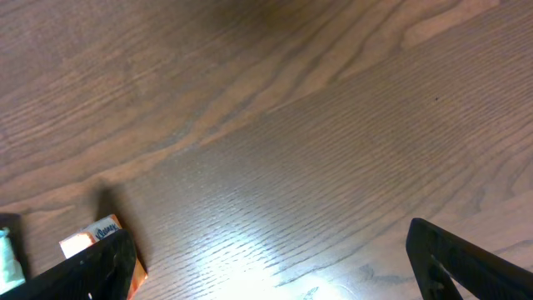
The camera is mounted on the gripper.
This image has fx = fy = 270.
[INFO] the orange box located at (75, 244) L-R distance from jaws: 16 centimetres to the left
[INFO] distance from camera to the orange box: 23 centimetres
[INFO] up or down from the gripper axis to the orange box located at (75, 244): down
